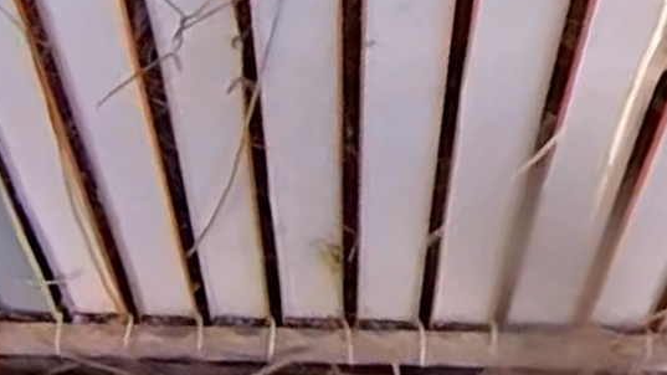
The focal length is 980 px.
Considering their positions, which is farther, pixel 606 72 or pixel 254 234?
pixel 254 234

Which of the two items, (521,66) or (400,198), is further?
(400,198)

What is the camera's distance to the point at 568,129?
1048mm

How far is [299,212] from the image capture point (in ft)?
3.866

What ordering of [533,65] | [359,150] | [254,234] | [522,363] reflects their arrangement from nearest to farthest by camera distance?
[533,65]
[359,150]
[254,234]
[522,363]

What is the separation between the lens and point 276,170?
43.68 inches

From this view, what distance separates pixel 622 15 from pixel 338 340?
659 mm

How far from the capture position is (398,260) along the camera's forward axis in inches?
49.89

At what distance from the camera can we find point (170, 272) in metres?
1.316

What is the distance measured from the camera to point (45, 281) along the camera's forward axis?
1.317 metres

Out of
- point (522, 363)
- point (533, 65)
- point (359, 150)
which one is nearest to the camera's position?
point (533, 65)

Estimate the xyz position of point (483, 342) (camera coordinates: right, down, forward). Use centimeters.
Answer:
(20.0, 20.7, 135.3)

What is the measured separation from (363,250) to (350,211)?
88mm

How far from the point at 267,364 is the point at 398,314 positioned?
0.647ft

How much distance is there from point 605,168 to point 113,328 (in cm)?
70.9

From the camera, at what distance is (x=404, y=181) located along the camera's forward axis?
110.8cm

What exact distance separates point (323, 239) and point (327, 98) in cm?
26.5

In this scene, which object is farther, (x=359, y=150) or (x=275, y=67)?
(x=359, y=150)

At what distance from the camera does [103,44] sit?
95.6 centimetres

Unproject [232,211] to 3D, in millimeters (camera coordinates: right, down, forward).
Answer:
(-121, 29, 1170)

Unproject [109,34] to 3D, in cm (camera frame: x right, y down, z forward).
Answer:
(-22.1, -15.2, 94.8)

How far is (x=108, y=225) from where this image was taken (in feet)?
4.022

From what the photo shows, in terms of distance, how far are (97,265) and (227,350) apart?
0.227m
